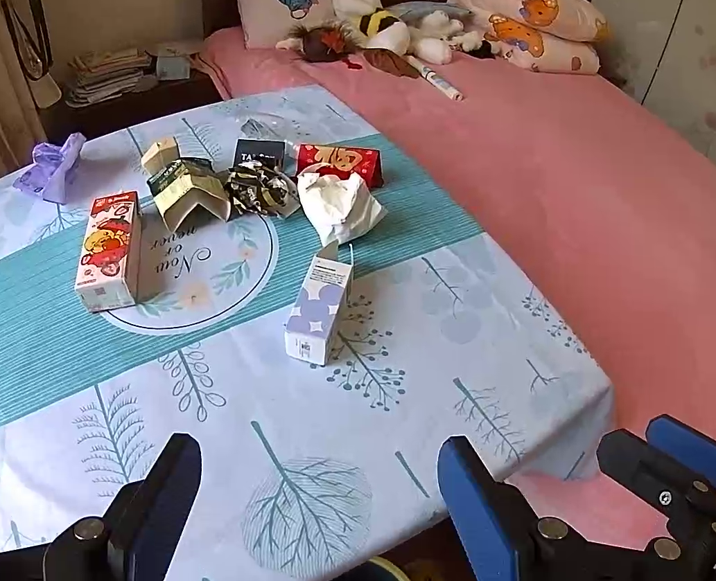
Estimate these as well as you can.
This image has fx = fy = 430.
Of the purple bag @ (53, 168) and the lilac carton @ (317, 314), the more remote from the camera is the purple bag.
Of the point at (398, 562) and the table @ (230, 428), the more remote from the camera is the point at (398, 562).
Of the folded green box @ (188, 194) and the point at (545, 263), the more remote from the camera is the point at (545, 263).
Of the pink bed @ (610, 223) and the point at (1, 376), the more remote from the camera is the pink bed @ (610, 223).
